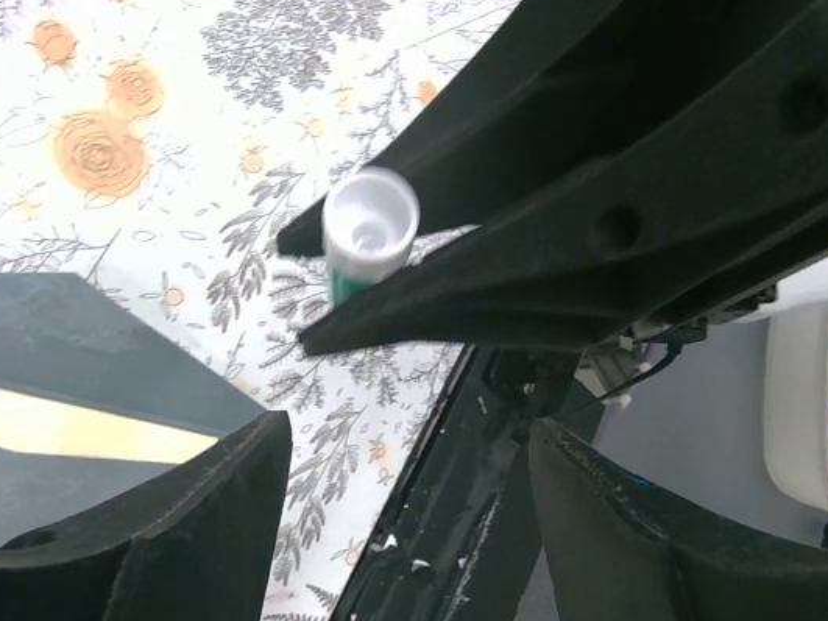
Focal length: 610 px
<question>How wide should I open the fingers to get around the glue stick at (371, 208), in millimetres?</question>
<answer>About 19 millimetres</answer>
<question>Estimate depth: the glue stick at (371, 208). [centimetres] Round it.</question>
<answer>About 13 centimetres</answer>
